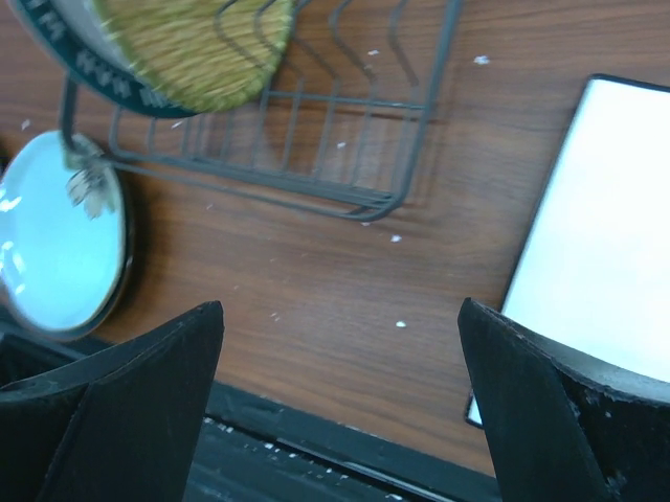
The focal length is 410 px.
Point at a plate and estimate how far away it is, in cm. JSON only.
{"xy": [66, 234], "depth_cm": 41.8}
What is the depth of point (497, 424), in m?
0.111
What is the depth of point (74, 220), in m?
0.413
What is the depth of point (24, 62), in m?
0.475
